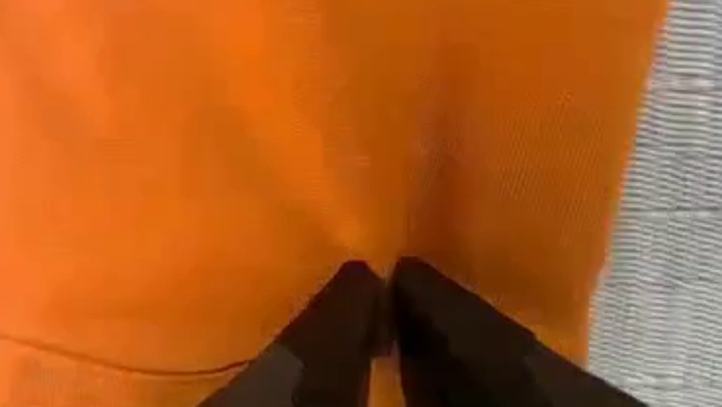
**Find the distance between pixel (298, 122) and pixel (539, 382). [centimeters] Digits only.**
5

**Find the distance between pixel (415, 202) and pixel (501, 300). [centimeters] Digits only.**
2

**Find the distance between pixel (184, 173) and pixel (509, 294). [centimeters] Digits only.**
6

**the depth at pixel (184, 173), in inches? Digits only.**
4

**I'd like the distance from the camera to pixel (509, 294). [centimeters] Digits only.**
10

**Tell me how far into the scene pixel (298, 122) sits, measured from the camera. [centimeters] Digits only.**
10

